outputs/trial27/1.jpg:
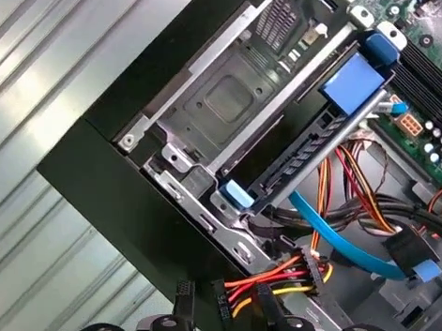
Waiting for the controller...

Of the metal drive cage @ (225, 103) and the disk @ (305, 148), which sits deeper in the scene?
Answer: metal drive cage
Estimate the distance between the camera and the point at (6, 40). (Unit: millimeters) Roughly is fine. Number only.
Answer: 344
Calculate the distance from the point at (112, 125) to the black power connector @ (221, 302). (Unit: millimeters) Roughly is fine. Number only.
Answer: 96
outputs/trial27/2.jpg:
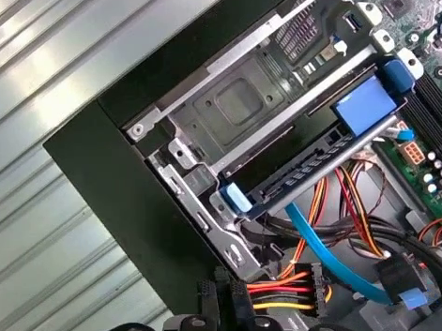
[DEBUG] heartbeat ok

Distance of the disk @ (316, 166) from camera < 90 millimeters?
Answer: Nope
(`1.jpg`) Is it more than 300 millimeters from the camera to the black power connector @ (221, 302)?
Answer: Nope
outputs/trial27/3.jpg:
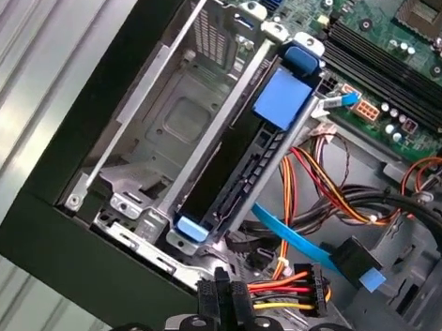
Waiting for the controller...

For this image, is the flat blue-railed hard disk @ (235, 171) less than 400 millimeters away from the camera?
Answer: Yep
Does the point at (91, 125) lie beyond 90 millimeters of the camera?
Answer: Yep
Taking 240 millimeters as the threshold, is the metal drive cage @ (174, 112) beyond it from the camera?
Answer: Yep
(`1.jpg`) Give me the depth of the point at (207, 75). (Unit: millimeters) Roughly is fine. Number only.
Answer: 343
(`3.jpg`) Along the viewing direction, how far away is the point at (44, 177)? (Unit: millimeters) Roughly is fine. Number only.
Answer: 177
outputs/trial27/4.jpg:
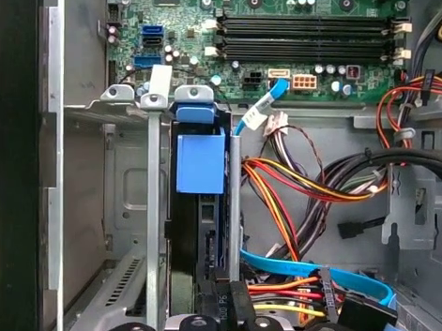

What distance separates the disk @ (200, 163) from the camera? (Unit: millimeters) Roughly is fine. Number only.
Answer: 167
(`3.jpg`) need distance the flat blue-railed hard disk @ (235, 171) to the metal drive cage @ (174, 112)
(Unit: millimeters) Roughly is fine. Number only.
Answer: 164
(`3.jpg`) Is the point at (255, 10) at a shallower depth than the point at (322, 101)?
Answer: Yep
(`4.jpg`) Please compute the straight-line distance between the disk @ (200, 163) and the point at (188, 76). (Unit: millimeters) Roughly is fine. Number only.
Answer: 154
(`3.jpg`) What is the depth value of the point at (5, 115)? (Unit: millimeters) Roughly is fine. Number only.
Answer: 348
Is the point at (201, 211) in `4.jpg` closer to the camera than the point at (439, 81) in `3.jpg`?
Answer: Yep
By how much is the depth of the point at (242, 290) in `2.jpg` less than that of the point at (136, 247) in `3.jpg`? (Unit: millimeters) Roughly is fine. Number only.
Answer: 46
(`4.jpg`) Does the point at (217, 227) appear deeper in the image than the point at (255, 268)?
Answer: Nope
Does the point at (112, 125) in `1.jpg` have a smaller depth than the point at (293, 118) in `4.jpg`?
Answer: Yep
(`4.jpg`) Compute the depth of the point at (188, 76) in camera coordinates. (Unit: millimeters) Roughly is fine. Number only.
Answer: 301
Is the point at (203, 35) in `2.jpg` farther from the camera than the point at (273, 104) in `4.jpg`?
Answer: Nope
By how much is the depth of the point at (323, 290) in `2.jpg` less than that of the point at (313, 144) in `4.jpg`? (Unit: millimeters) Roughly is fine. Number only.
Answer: 147
